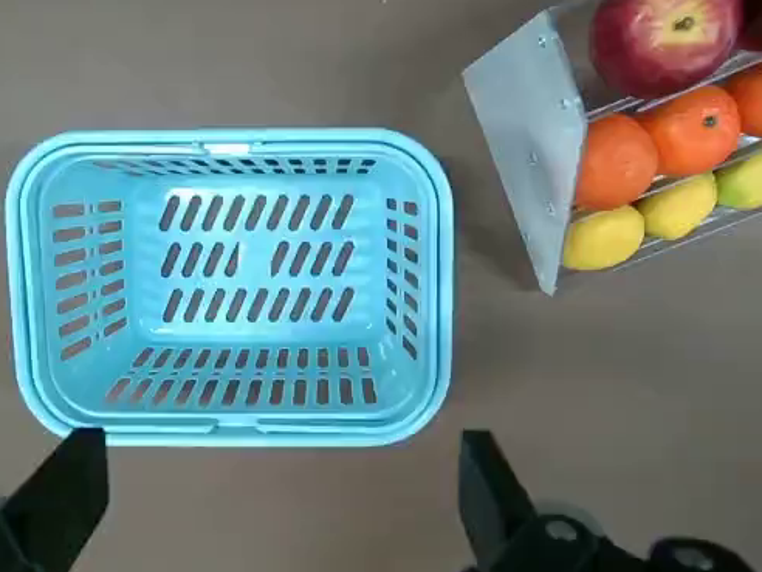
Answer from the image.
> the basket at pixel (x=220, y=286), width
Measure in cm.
31.8
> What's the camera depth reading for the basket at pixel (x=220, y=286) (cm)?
61.4
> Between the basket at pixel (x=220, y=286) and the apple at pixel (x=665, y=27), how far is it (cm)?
43.8
